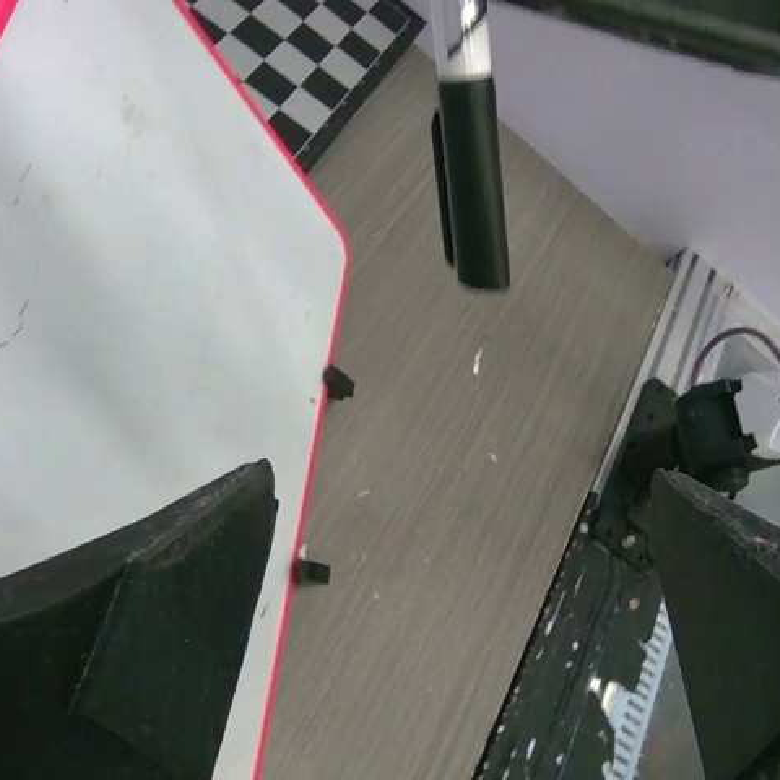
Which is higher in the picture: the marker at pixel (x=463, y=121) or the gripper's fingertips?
the marker at pixel (x=463, y=121)
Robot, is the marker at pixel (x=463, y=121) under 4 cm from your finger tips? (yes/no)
no
